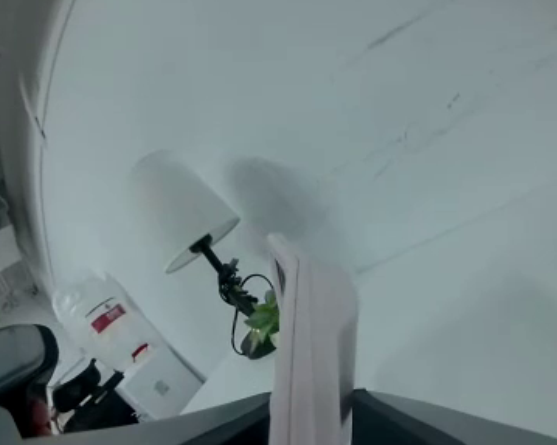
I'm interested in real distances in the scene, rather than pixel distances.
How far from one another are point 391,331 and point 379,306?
0.058m

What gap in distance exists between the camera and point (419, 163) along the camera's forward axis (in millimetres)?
312

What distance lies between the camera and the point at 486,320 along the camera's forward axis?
14.4cm

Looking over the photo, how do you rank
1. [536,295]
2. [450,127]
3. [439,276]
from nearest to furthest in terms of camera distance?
[536,295]
[439,276]
[450,127]

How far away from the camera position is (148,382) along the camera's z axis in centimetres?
82.6

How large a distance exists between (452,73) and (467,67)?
24 mm

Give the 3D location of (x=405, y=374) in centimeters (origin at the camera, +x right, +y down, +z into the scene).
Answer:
(11.2, 13.7, 16.3)

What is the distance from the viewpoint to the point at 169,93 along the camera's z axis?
1.702ft

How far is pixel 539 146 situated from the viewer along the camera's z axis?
206 mm

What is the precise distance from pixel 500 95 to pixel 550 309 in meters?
0.292

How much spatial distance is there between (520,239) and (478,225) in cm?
8.3

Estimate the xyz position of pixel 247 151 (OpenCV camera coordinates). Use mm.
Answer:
(-60, -135, 459)

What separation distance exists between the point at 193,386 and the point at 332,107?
1.173 meters

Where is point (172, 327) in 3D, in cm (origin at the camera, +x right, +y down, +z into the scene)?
(-44.5, 40.5, 88.6)

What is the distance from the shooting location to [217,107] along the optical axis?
46.5 cm

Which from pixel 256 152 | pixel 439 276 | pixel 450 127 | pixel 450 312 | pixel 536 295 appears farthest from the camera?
pixel 256 152

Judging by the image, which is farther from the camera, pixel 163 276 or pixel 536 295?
pixel 163 276

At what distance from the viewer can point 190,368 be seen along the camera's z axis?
3.147 ft

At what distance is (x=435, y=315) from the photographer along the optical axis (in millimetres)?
197

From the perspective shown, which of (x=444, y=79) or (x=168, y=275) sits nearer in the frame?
(x=444, y=79)

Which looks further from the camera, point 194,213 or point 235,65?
point 235,65

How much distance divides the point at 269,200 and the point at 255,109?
0.556 feet

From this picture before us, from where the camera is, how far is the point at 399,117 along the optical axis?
1.018ft
